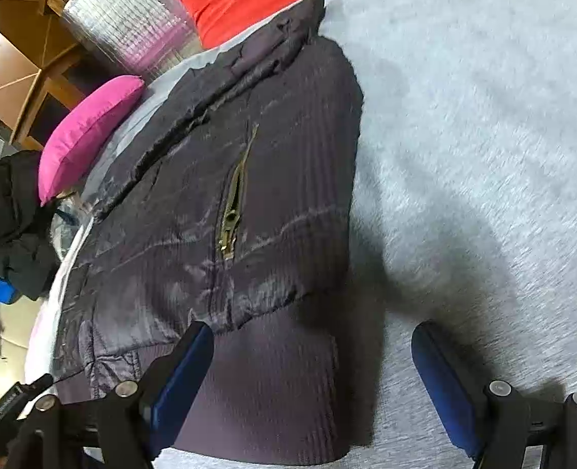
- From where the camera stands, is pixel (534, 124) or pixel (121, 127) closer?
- Pixel (534, 124)
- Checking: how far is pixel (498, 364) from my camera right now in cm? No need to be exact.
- 9 centimetres
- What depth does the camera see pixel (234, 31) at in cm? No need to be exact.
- 67 centimetres
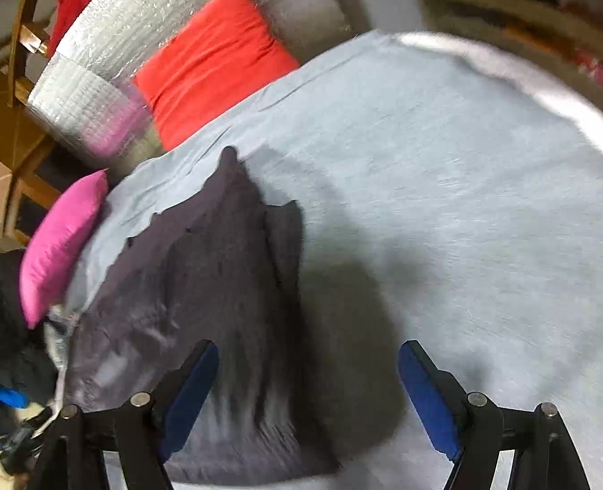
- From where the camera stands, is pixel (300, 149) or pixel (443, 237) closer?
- Pixel (443, 237)
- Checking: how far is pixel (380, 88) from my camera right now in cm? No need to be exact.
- 29 centimetres
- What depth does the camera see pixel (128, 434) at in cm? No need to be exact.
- 5 centimetres
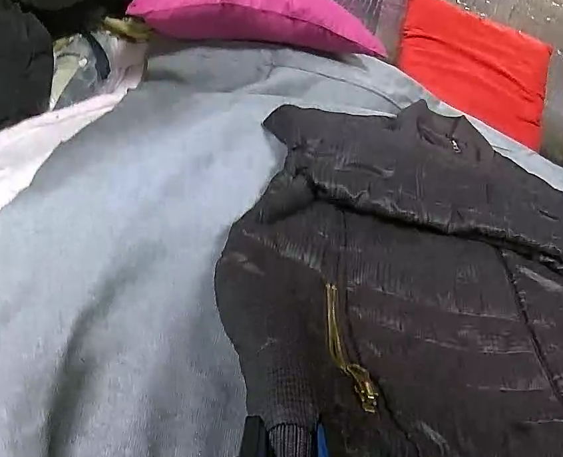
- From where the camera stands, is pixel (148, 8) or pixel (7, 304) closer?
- Pixel (7, 304)
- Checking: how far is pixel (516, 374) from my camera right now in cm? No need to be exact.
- 24 centimetres
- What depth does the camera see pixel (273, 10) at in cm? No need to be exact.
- 51 centimetres
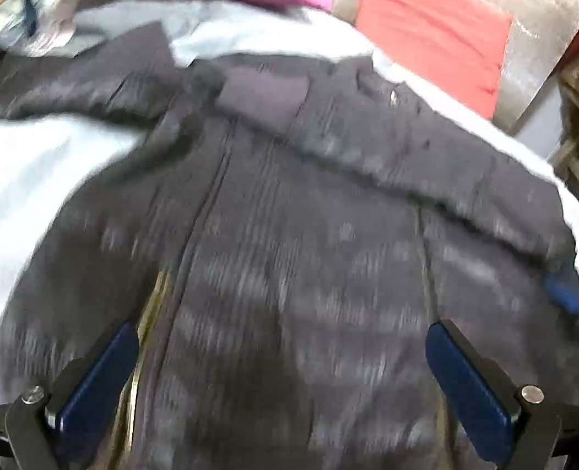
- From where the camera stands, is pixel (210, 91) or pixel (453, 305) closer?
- Pixel (453, 305)
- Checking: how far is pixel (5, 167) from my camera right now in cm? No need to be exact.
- 19 centimetres
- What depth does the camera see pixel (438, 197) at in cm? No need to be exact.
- 29 centimetres
